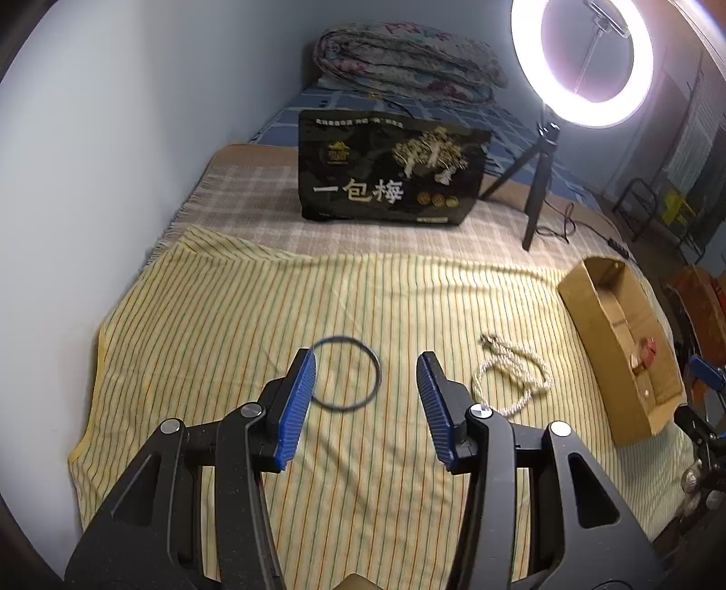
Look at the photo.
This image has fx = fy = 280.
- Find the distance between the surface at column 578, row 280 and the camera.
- 11.3 inches
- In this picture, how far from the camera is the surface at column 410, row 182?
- 13.1 inches
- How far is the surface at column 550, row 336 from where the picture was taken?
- 11.3 inches
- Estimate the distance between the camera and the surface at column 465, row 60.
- 28.2 inches
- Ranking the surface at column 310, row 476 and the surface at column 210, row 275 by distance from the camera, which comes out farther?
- the surface at column 210, row 275
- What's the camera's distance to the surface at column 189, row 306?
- 9.8 inches
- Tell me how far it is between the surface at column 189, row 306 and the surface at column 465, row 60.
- 43.4 inches
